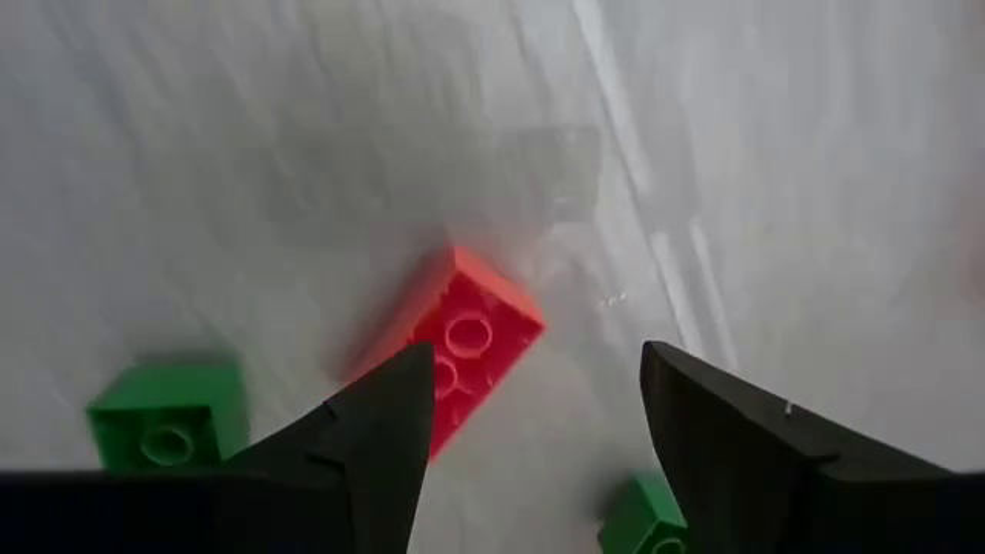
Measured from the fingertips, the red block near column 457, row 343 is 3 cm away.
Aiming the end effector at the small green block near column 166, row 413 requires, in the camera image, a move down.
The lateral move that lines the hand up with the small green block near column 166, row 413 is 10 cm to the left.
